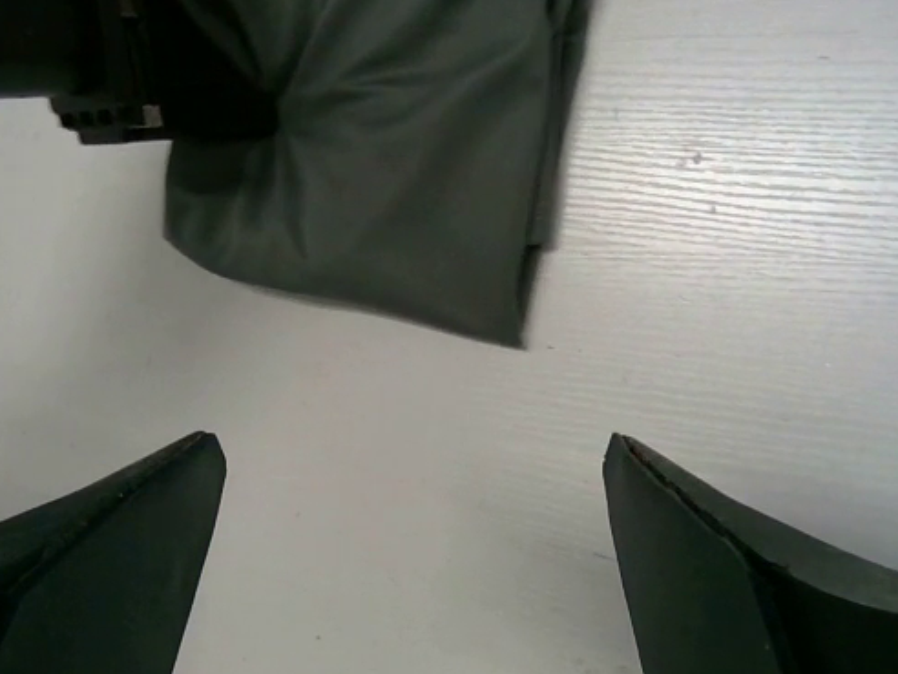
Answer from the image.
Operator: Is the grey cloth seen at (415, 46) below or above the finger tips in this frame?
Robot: above
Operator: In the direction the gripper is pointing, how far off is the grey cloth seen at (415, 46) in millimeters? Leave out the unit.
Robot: 262
